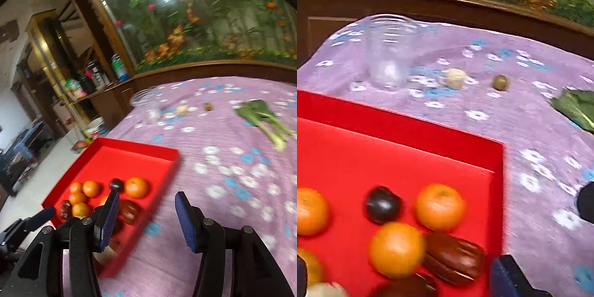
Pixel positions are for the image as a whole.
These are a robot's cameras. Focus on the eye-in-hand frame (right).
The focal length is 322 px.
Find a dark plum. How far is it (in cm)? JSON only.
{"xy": [382, 204], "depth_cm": 22.7}
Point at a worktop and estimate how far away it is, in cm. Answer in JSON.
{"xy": [548, 123], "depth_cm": 39.2}
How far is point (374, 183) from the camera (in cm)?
26.9
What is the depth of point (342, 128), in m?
0.316
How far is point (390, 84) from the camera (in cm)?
41.2
